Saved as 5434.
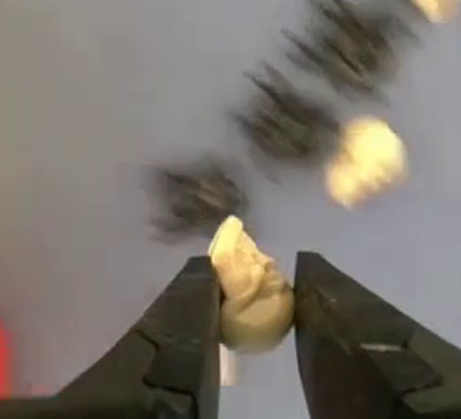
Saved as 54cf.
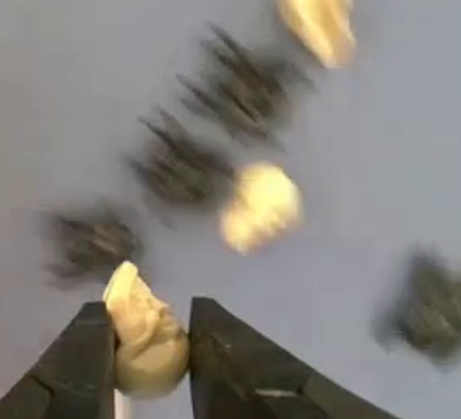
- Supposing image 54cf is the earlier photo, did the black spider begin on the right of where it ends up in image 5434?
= no
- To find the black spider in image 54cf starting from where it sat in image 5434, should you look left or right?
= left
